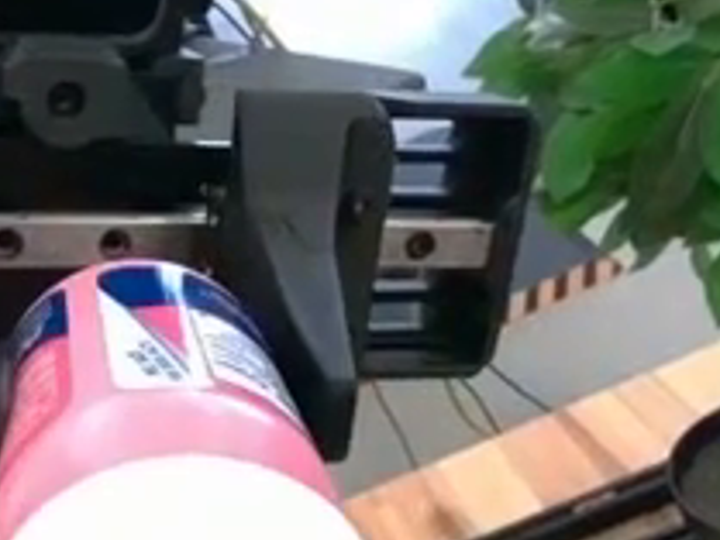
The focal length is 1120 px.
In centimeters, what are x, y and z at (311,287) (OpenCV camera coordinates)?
(-0.7, 0.3, 16.0)

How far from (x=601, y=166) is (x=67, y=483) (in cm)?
41.9

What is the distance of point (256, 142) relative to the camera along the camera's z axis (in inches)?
7.66

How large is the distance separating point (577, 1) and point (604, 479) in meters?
0.406

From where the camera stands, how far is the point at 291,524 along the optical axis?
9.1 cm

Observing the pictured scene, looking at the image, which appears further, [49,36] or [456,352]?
[456,352]

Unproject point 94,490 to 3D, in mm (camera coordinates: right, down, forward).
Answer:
(-22, 18, 91)

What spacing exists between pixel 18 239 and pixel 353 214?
0.200 feet

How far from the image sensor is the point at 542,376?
239.6 cm

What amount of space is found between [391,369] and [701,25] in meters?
0.290

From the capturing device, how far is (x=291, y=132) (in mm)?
199

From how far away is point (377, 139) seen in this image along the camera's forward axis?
209 millimetres

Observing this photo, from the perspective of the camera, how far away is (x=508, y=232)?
0.240 m

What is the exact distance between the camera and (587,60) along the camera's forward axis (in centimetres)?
50.6

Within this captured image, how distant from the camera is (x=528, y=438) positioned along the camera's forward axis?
2.919 feet

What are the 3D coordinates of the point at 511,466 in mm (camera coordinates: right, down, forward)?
(108, 146, 866)

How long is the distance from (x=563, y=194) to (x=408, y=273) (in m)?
0.251

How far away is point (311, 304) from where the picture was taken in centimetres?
15.6

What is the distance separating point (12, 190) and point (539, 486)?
68.7cm
